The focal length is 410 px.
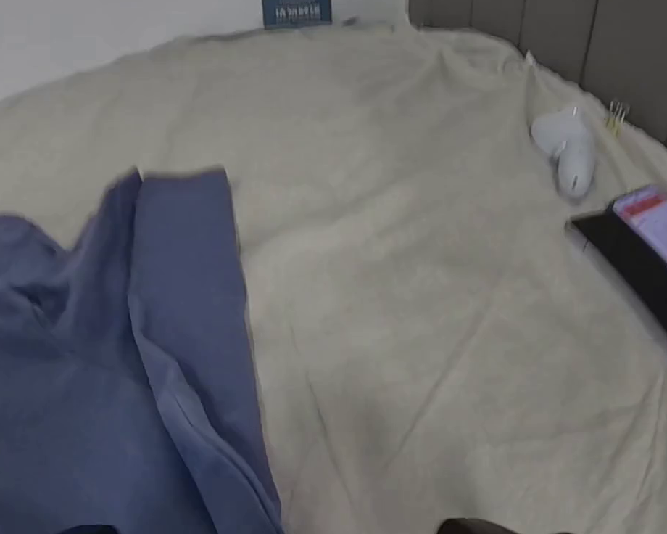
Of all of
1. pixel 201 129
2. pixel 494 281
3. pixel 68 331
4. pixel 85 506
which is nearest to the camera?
pixel 85 506

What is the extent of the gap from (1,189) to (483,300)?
472 mm

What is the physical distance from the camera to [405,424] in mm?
183

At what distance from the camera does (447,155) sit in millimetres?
353

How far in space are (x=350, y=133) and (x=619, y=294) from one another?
10.35 inches

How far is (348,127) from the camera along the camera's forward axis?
1.268 feet

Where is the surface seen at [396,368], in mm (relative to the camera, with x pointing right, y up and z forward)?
(33, -51, 205)

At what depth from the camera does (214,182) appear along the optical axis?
0.30 metres

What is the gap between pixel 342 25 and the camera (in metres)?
0.96

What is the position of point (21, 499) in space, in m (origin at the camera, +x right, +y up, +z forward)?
(-0.167, -0.119, 0.151)

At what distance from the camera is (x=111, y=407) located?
18.0cm

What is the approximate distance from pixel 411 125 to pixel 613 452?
0.33 metres

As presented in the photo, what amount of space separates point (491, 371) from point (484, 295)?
0.05 meters

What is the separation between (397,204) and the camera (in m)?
0.30

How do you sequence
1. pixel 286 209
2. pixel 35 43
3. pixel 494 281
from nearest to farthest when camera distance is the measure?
pixel 494 281 < pixel 286 209 < pixel 35 43

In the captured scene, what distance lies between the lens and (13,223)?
0.907 ft

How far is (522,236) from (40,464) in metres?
0.34

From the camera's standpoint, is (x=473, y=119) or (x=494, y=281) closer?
(x=494, y=281)

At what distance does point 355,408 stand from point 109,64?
3.192ft

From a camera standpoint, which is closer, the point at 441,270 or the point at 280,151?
the point at 441,270

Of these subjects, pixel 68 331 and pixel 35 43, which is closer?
pixel 68 331

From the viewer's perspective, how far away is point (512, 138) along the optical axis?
386 millimetres

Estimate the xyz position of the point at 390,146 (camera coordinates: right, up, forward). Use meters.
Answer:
(0.052, 0.107, 0.360)
